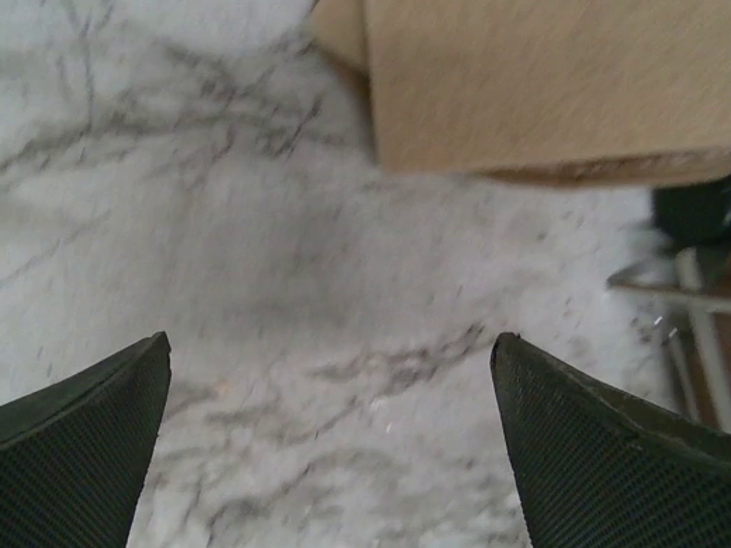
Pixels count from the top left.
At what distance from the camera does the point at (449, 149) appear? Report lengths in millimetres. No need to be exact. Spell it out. Two hundred forty-two millimetres.
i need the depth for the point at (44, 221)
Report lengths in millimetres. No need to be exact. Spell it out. Two hundred nineteen millimetres.
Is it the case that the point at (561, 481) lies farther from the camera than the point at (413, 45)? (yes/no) No.
